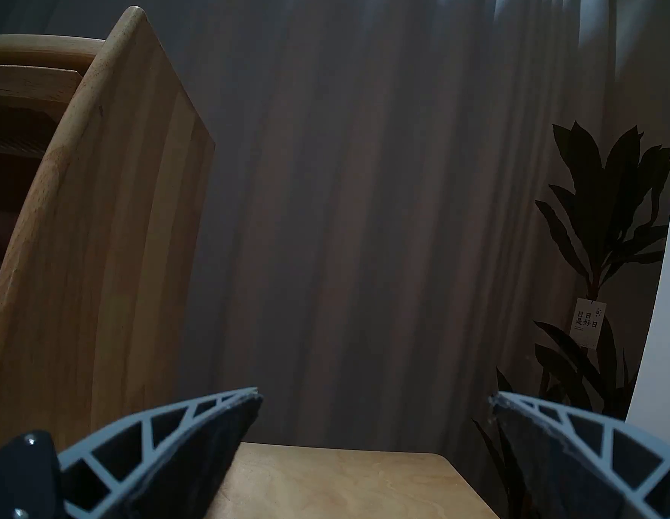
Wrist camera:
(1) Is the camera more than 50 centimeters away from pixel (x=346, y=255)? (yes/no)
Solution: yes
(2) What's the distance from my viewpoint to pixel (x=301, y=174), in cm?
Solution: 112.3 centimeters
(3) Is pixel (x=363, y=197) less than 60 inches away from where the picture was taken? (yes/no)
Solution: yes
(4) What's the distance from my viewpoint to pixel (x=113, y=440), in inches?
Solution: 2.8 inches
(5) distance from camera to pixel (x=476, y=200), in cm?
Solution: 121.3 centimeters
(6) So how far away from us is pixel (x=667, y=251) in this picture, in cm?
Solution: 50.5 centimeters
